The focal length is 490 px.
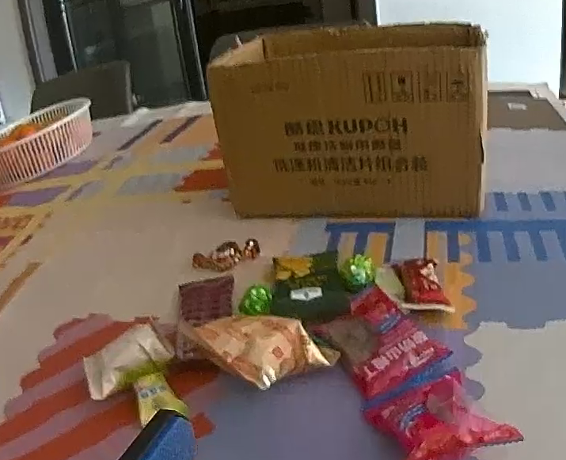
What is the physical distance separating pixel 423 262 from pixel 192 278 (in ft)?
0.622

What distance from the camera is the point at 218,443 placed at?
254 millimetres

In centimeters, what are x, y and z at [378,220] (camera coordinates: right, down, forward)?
(8.4, -0.9, 42.3)

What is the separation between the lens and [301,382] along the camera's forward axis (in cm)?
28.1

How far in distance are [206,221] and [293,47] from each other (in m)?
0.206

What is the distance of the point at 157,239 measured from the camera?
0.476 metres

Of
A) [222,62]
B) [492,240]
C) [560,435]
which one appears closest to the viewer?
[560,435]

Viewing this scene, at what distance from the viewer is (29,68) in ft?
6.478

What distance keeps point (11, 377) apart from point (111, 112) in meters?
0.838

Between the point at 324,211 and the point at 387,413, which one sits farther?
the point at 324,211

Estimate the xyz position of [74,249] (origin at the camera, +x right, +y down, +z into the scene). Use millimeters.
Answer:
(-230, 17, 498)

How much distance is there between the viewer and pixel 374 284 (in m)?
0.327

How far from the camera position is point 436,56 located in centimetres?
33.2

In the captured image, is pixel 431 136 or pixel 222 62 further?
pixel 222 62

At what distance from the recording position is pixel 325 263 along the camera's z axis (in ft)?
1.198

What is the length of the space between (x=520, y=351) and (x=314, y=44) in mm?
378

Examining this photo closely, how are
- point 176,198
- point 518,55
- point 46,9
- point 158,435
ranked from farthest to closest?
1. point 46,9
2. point 518,55
3. point 176,198
4. point 158,435

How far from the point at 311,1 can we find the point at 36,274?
1617mm

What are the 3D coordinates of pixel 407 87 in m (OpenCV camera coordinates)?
(0.091, -0.110, 0.352)

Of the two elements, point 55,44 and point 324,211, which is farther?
point 55,44

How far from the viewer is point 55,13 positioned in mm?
1897

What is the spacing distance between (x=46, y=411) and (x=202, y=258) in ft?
0.589

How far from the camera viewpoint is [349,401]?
0.261 meters
